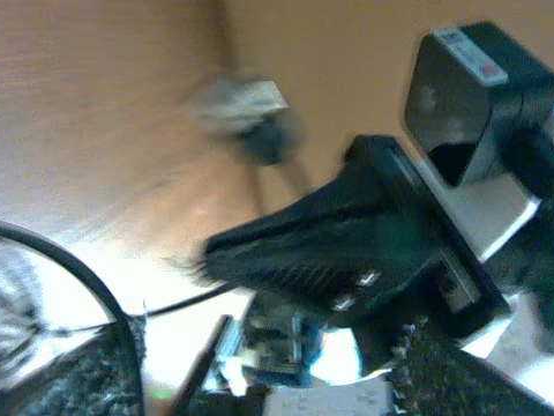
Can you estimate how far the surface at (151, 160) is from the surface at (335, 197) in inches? A string stretched from the surface at (335, 197) to the surface at (151, 160) would measure 18.0 in.
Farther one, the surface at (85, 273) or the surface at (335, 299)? Depth comparison of the surface at (85, 273) and the surface at (335, 299): the farther is the surface at (85, 273).
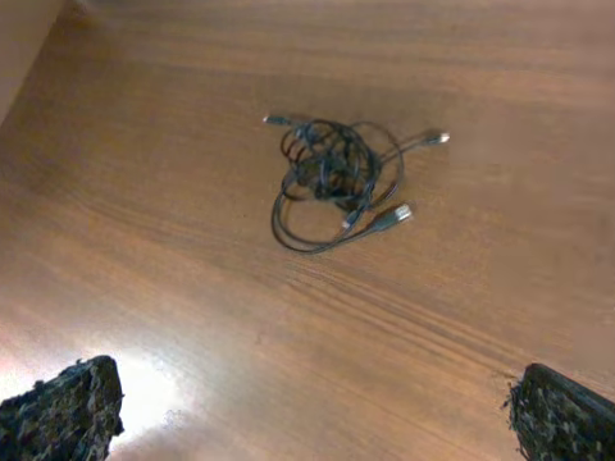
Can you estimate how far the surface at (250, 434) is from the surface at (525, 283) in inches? A string stretched from the surface at (525, 283) to the surface at (250, 434) would measure 12.6 in.
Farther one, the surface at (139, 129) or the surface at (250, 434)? Depth comparison of the surface at (139, 129) and the surface at (250, 434): the farther is the surface at (139, 129).
